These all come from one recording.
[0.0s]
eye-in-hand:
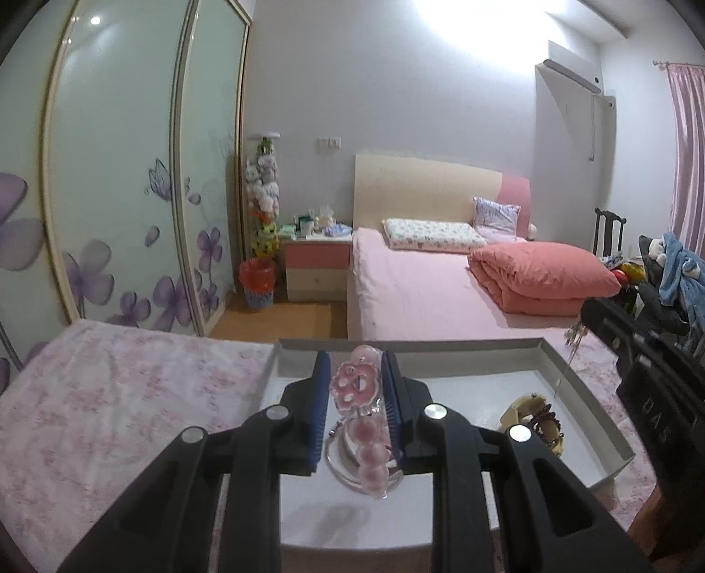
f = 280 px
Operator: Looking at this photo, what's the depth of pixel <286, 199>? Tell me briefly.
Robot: It's roughly 6.6 feet from the lens.
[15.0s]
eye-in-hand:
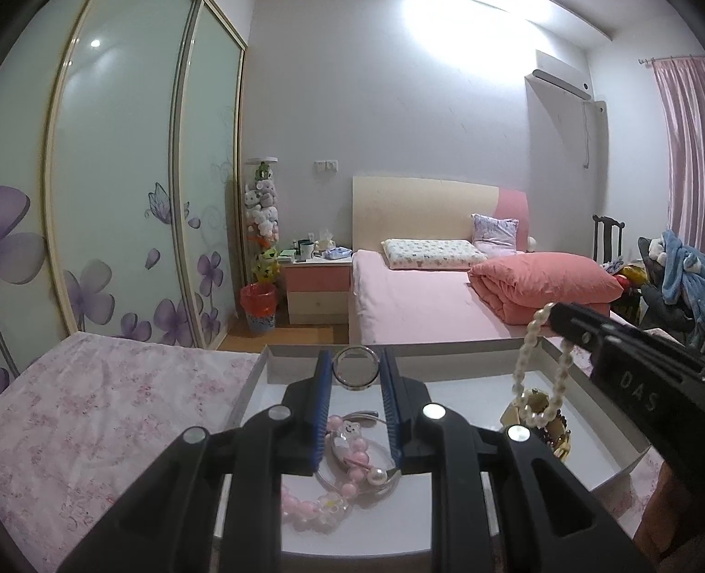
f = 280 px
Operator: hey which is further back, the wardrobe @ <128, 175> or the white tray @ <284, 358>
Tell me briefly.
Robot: The wardrobe is further away.
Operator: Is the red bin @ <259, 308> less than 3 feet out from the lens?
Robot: No
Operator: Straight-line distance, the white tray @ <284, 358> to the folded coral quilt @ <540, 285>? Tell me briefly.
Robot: Around 3.5 feet, point to point.
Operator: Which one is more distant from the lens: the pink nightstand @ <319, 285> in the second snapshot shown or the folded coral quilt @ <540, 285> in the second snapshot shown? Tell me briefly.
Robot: the pink nightstand
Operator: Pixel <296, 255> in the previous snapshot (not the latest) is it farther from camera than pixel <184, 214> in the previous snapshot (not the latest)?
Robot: Yes
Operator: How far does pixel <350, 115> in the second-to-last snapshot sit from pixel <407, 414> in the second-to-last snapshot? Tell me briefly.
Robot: Somewhere around 7.0 feet.
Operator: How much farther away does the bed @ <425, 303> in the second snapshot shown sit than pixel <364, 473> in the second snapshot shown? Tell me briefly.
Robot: That's about 3.5 feet.
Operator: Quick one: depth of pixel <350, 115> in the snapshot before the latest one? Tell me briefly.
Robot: Depth: 5.8 feet.
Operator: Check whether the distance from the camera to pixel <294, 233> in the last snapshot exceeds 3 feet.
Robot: Yes
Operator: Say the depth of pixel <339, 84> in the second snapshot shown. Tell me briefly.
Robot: Depth: 5.7 feet.
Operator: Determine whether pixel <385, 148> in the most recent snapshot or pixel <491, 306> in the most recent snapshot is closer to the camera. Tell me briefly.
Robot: Pixel <491, 306> in the most recent snapshot is nearer.
